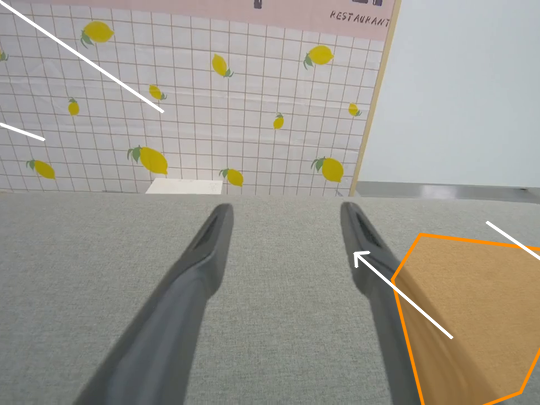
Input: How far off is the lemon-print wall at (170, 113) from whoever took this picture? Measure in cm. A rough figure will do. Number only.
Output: 80
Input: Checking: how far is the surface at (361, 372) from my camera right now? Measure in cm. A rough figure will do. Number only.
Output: 20
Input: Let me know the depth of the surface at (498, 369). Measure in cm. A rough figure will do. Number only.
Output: 20
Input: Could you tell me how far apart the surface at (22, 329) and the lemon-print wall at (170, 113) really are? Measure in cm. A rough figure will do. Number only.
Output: 71
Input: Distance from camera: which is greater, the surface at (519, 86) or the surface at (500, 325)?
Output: surface at (519, 86)
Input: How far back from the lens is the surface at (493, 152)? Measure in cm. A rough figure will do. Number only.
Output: 119
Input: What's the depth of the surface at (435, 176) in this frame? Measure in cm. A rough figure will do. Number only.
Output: 123
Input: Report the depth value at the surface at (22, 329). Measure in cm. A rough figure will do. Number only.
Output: 20
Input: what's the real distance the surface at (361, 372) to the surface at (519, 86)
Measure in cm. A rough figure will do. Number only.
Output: 141
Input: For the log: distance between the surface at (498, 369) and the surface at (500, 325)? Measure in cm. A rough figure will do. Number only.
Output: 5
